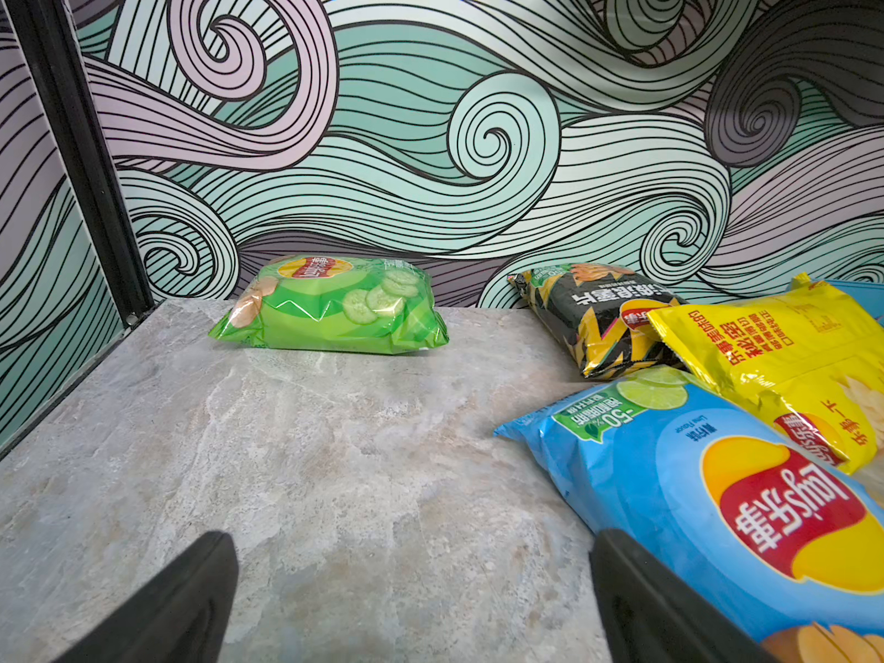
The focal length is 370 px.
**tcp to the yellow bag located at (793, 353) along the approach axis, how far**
19 centimeters.

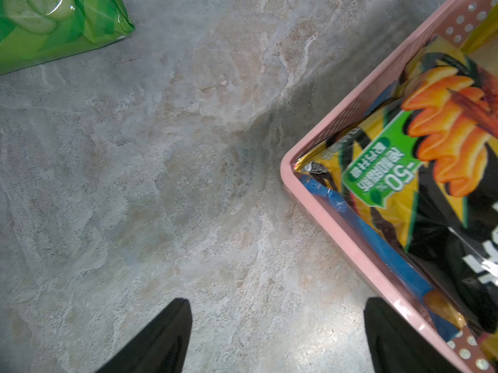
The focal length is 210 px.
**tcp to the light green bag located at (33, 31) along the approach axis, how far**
19 centimeters.

